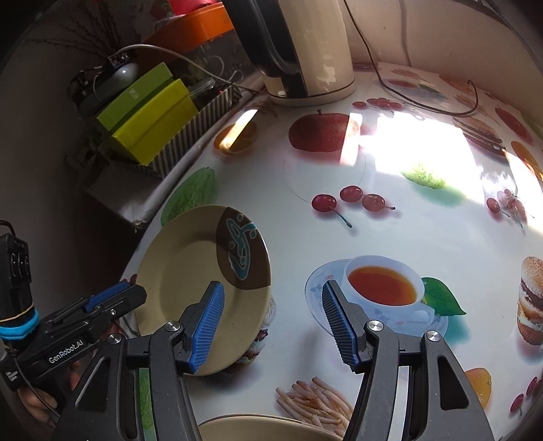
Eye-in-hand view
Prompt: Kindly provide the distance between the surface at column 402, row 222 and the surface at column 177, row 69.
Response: Best guess: 44.7 centimetres.

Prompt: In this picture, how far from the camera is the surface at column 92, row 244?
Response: 64.7 centimetres from the camera.

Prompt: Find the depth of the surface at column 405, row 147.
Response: I'd say 17.1 centimetres.

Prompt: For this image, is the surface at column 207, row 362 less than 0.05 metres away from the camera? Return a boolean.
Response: False

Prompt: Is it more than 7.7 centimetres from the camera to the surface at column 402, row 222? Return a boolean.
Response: True

